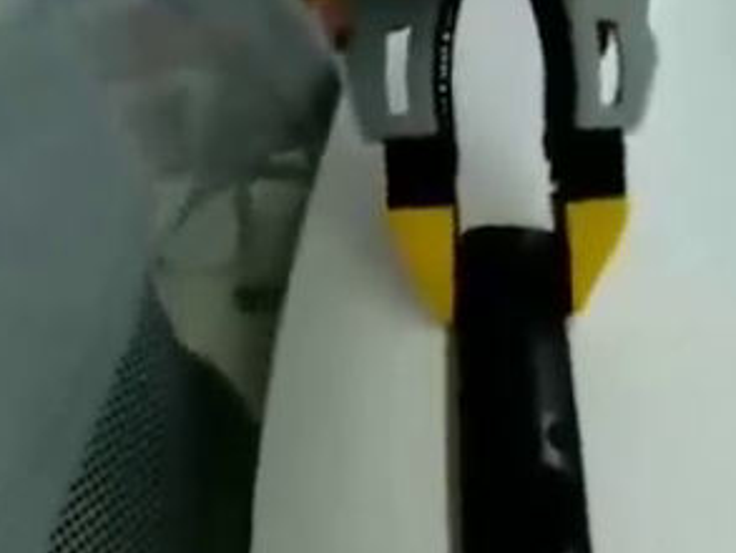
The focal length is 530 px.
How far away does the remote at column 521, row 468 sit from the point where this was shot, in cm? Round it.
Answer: Approx. 14 cm
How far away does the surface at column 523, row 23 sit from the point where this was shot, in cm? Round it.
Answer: Approx. 31 cm
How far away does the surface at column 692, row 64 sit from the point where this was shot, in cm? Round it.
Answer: Approx. 27 cm
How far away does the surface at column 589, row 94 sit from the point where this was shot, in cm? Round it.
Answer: Approx. 15 cm
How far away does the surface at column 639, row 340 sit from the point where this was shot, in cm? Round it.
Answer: Approx. 17 cm
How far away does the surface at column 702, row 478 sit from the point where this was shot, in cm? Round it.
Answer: Approx. 14 cm
